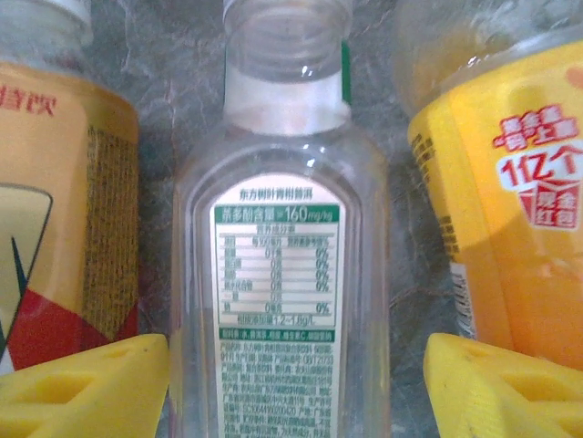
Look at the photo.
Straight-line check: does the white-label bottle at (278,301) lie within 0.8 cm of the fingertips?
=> No.
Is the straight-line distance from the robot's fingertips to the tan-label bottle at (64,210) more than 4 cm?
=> Yes.
